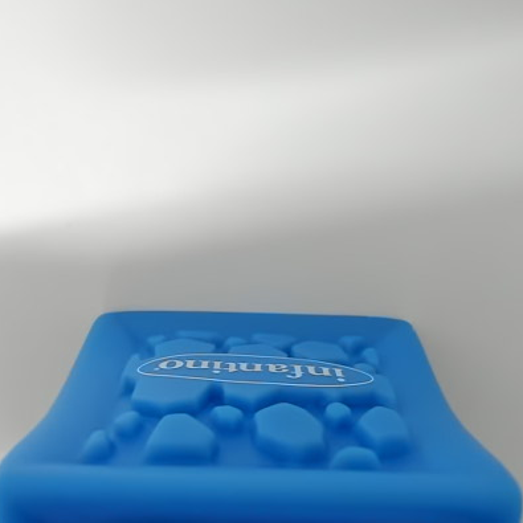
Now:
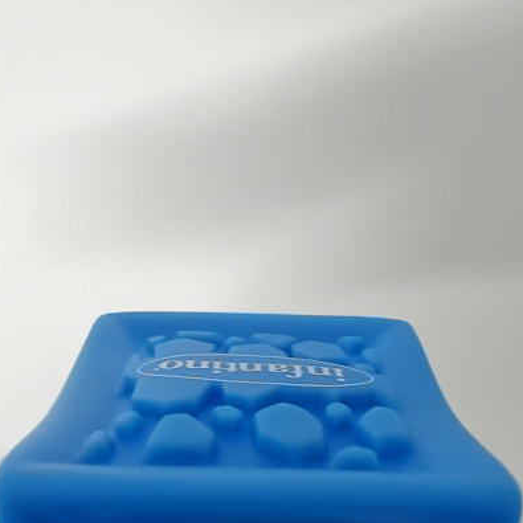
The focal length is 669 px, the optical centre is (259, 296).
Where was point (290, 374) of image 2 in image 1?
moved
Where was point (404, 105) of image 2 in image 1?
[237, 290]
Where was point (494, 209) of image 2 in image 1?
hidden
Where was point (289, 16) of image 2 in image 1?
[15, 100]
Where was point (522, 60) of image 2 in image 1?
[463, 237]
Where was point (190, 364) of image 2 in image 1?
moved
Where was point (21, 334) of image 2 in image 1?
out of view
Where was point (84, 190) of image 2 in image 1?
out of view
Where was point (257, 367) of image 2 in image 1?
moved
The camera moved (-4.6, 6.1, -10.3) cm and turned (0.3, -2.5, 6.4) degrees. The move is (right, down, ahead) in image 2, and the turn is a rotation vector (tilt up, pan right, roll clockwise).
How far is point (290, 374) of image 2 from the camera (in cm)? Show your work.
Same point in image 1: it moved, so can't triangulate
Estimated depth ≈ 9.2 cm
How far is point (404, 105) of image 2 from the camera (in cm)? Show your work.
Same point in image 1: (237, 290)
Lens distortion: small
Without the rotation = (237, 290) rotated by (-0.3, 2.5, -6.4) degrees = (266, 294)
Disparity in y = 294 − 105 = 189 px
Pixels from centre = 294 − 296 = -2 px
Depth = (focal length × move down − pixels from centre × move ahead) ÷ disparity = (669 × 6.1 − (-2) × (-10.3)) ÷ 189 = (4080.9 − 20.6) ÷ 189 = 4060.3 ÷ 189 = 21.5 cm
